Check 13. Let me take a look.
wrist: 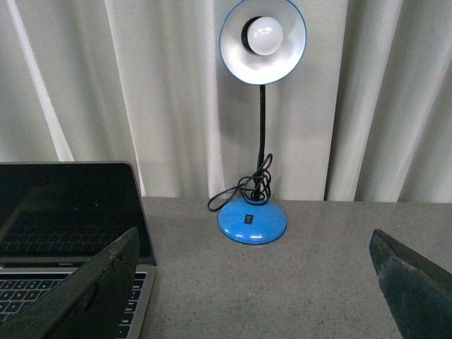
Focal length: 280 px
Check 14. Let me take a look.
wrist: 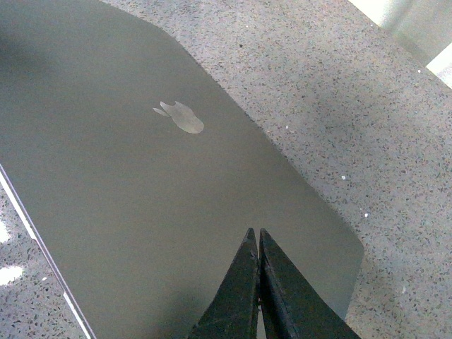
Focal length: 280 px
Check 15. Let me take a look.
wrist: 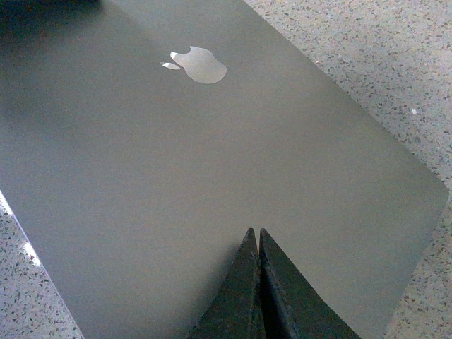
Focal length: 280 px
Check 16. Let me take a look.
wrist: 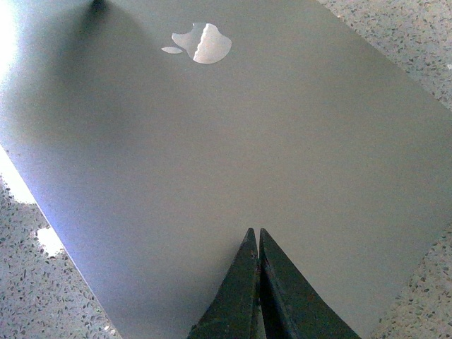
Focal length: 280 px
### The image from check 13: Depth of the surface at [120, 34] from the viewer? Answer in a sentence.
Looking through the camera, the surface at [120, 34] is about 47.7 centimetres away.

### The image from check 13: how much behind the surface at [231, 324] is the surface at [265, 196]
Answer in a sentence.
Seen from the camera, the surface at [265, 196] lies further off than the surface at [231, 324] by about 21.8 centimetres.

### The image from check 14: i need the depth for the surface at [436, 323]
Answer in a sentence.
In camera coordinates, the surface at [436, 323] has a depth of 22.9 centimetres.

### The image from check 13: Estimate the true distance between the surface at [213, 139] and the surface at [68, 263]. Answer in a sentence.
Measured point to point, the surface at [213, 139] and the surface at [68, 263] are 34.7 centimetres apart.

